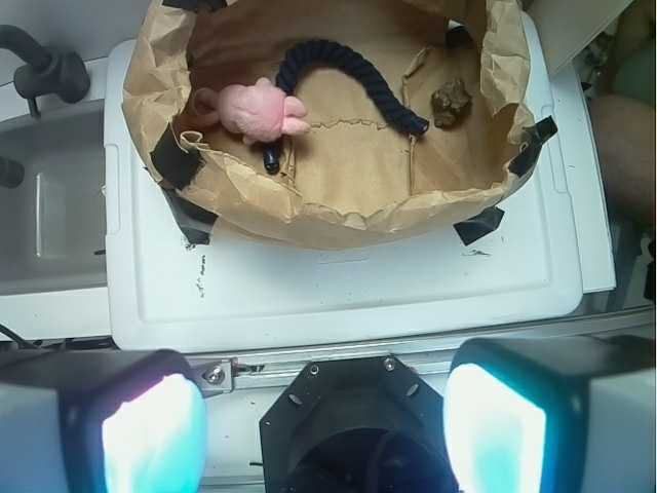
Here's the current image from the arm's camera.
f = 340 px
<question>Which of the spot at pixel (495,38) and the bunny @ (258,112) is at the greater distance from the camera?</question>
<answer>The bunny @ (258,112)</answer>
<question>Camera distance of the spot at pixel (519,140)?</question>
<answer>174 millimetres</answer>
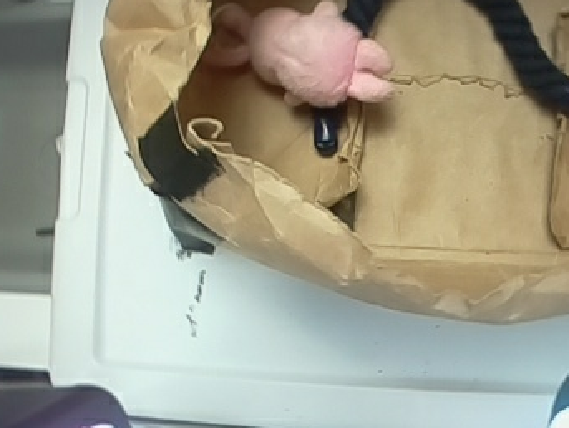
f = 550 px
<question>Which of the pink bunny @ (312,53) and the spot at pixel (223,277) is at the greater distance from the camera?</question>
<answer>The spot at pixel (223,277)</answer>
<question>Camera distance of the spot at pixel (62,186)?</question>
<answer>324 millimetres</answer>
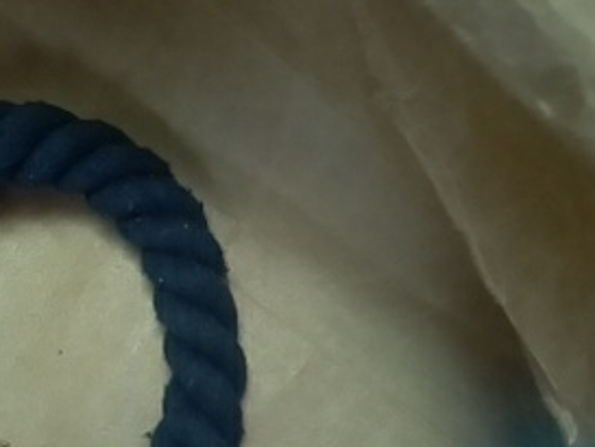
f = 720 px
<question>Which of the spot at pixel (275,142) and the spot at pixel (543,136) is at the greater distance from the camera?</question>
<answer>The spot at pixel (275,142)</answer>
<question>Camera distance of the spot at pixel (25,216)?</question>
<answer>158 millimetres</answer>
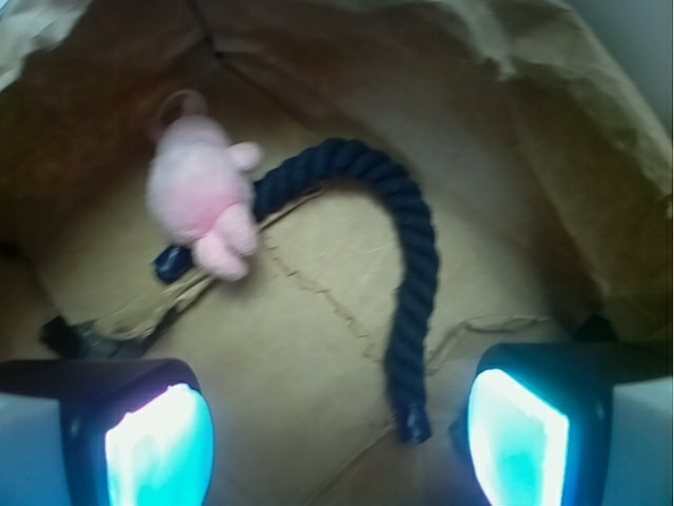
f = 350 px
<question>Which of the spot at pixel (467,193) and the bunny @ (198,194) is at the greater distance from the camera?</question>
<answer>The spot at pixel (467,193)</answer>
<question>Camera distance of the spot at pixel (352,487)?</question>
<answer>150 millimetres</answer>
